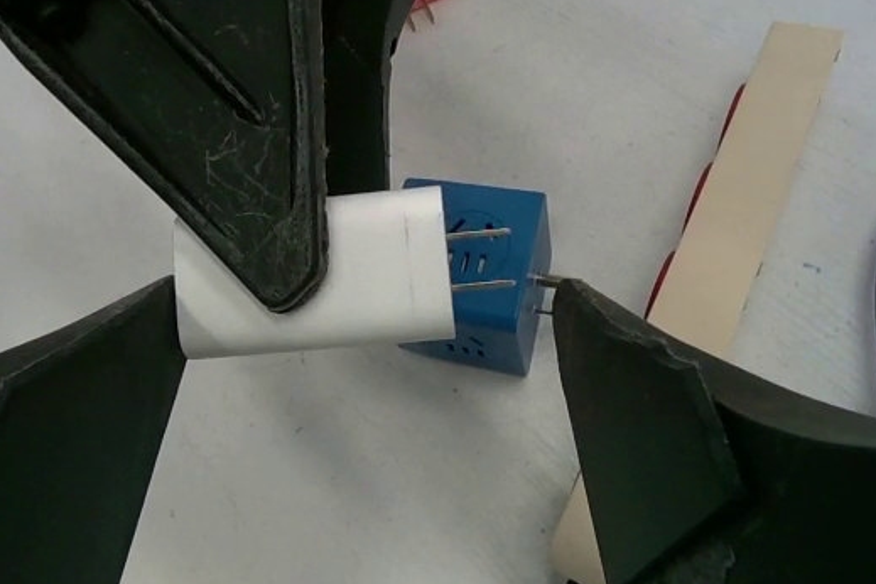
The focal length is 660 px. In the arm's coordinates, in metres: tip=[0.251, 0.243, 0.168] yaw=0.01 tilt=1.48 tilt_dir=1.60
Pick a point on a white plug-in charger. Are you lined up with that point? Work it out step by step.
White plug-in charger: at (385, 291)
Spot straight below the gripper: (370, 294)
Gap right in the image ≈ 0.008 m
Gap up in the image ≈ -0.010 m
Image right, in the arm's axes = (cos(yaw), sin(yaw)) = (cos(0.01), sin(0.01)) = (1.000, 0.010)
Image up, in the arm's axes = (-sin(yaw), cos(yaw)) = (-0.010, 1.000)
Move = gap right * image right + gap up * image up = 0.008 * (1.000, 0.010) + (-0.010) * (-0.010, 1.000) = (0.008, -0.010) m
New position = tip + move = (0.251, 0.243) + (0.008, -0.010) = (0.259, 0.233) m
Length of the move = sqrt(0.008^2 + (-0.010)^2) = 0.013 m
Lined up (within 0.02 m)? 0.013 < 0.02, so yes
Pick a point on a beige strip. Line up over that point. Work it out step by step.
Beige strip: at (699, 302)
Spot straight below the gripper: (370, 294)
Gap right in the image ≈ 0.091 m
Gap up in the image ≈ 0.036 m
Image right, in the arm's axes = (cos(yaw), sin(yaw)) = (cos(0.01), sin(0.01)) = (1.000, 0.010)
Image up, in the arm's axes = (-sin(yaw), cos(yaw)) = (-0.010, 1.000)
Move = gap right * image right + gap up * image up = 0.091 * (1.000, 0.010) + 0.036 * (-0.010, 1.000) = (0.091, 0.037) m
New position = tip + move = (0.251, 0.243) + (0.091, 0.037) = (0.342, 0.280) m
Length of the move = sqrt(0.091^2 + 0.037^2) = 0.098 m
Lined up before the move (within 0.02 m)? 0.098 >= 0.02, so no
